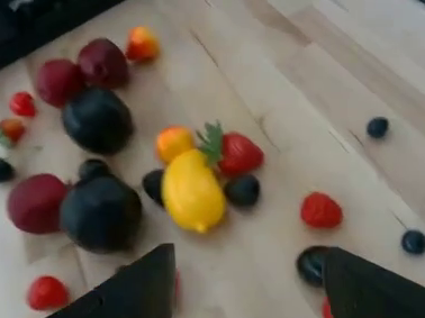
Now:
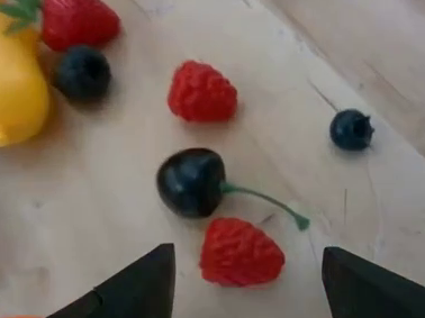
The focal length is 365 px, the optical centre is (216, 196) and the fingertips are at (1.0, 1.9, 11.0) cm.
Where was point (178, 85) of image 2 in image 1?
[309, 207]
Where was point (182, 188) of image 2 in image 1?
[313, 270]
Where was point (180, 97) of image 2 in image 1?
[311, 214]
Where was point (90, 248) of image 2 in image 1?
[248, 299]
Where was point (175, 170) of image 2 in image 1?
[309, 259]
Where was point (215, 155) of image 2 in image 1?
[332, 252]
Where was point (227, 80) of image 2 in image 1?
[337, 204]
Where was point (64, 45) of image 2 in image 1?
[234, 172]
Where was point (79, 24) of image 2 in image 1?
[244, 160]
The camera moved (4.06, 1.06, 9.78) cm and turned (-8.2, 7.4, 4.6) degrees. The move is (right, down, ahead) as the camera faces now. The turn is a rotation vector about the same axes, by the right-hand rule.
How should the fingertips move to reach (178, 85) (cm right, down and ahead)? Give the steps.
In image 1: (309, 207)
Lens distortion: small
With the camera's turn undone = (309, 207) rotated by (8.2, -7.4, -4.6) degrees = (259, 149)
Parallax in x = 259 - 178 = 81 px
Pixels from centre = 259 - 216 = 43 px
Depth = (focal length * move right - pixels from centre * move ahead) / parallax = (365 * 4.06 - 43 * 9.78) / 81 = (1481.9 - 420.54) / 81 = 1061.36 / 81 = 13.1 cm
Right of the camera = (x - centre x) * depth / focal length = (178 - 216) * 13.1 / 365 = -1.4 cm
Down from the camera = (y - centre y) * depth / focal length = (85 - 196) * 13.1 / 365 = -4.0 cm
Offset = (right, down, depth) - fingertips = (-1.4, -4.0, 13.1) - (1.0, 1.9, 11.0) = (-2.4, -5.9, 2.1) cm
Would closing now pinch that exact spot? no
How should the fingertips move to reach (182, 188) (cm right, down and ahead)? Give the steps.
In image 1: (313, 270)
Lens distortion: small
With the camera's turn undone = (313, 270) rotated by (8.2, -7.4, -4.6) degrees = (266, 210)
Parallax in x = 266 - 182 = 84 px
Pixels from centre = 266 - 216 = 50 px
Depth = (focal length * move right - pixels from centre * move ahead) / parallax = (365 * 4.06 - 50 * 9.78) / 84 = (1481.9 - 489) / 84 = 992.9 / 84 = 11.8 cm
Right of the camera = (x - centre x) * depth / focal length = (182 - 216) * 11.8 / 365 = -1.1 cm
Down from the camera = (y - centre y) * depth / focal length = (188 - 196) * 11.8 / 365 = -0.3 cm
Offset = (right, down, depth) - fingertips = (-1.1, -0.3, 11.8) - (1.0, 1.9, 11.0) = (-2.1, -2.2, 0.8) cm
Would closing now pinch that exact spot? no
